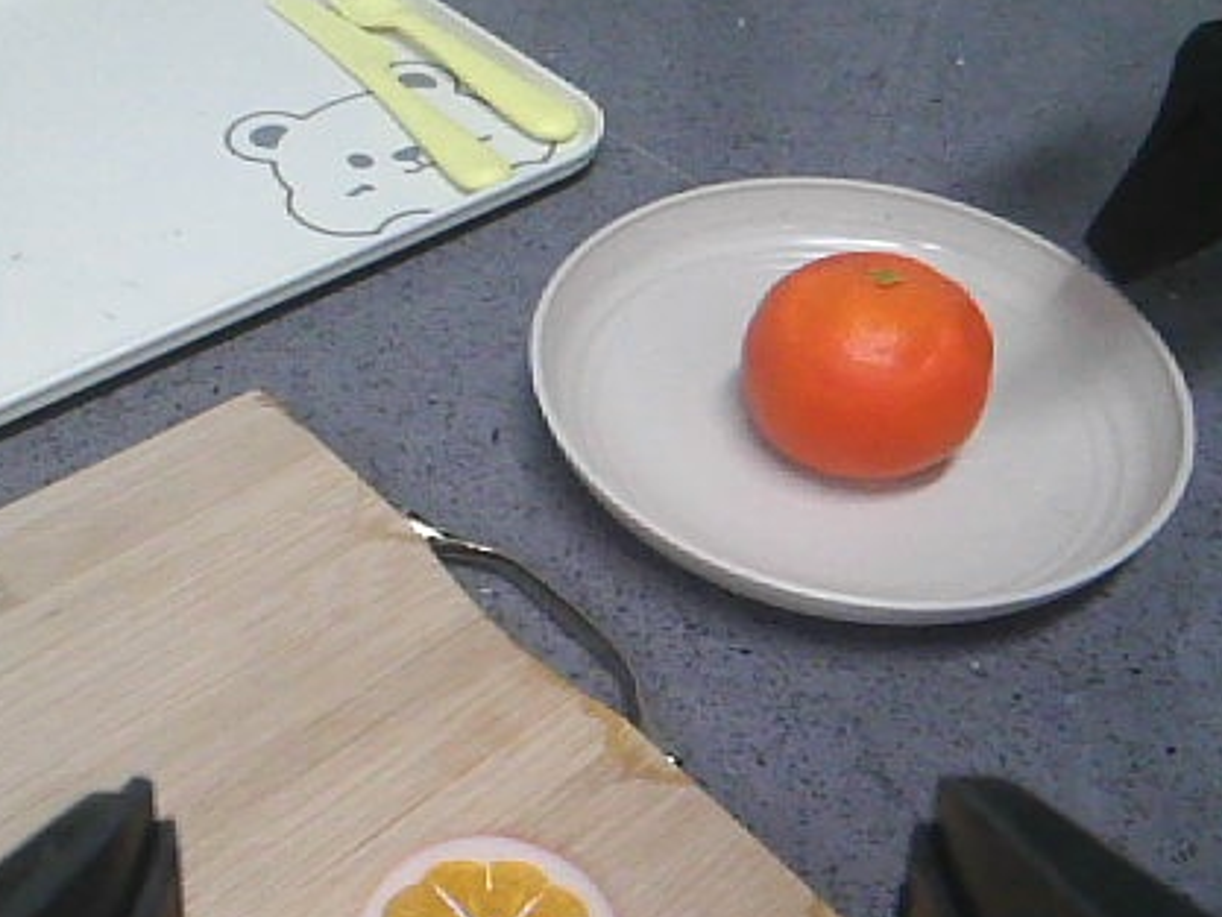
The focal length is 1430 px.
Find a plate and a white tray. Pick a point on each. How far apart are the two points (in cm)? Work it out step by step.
Plate: pixel (1074, 470), depth ~ 44.7 cm
White tray: pixel (63, 156), depth ~ 54.0 cm
Gap across the image ~ 36.5 cm
Depth gap = 54.0 - 44.7 = 9.3 cm
Straight-line distance = sqrt(gap across the image**2 + depth gap**2) = sqrt(36.5**2 + 9.3**2) = 37.7 cm
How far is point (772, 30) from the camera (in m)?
0.643
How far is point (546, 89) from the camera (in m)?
0.575
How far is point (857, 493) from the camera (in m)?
0.439
